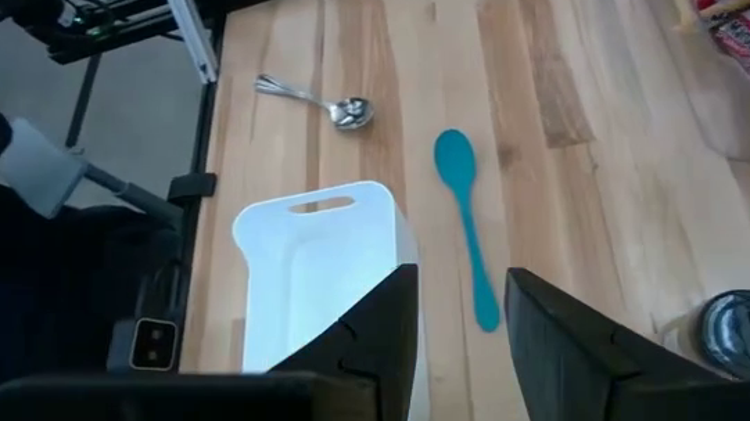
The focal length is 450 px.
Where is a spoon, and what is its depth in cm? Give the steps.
Location: (466, 234)
Edges: (449, 129), (482, 330)
Size in pixels = sqrt((482 - 449)**2 + (330 - 129)**2) = 204 px
True size ~ 17.8 cm
Distance from the camera = focal length * true size / size in pixels = 450 * 17.8 / 204 = 39.3 cm
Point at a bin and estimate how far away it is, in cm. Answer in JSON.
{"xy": [325, 283], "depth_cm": 40.8}
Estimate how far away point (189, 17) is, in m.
0.53
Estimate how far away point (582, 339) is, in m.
0.07
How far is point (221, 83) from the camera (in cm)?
54.7
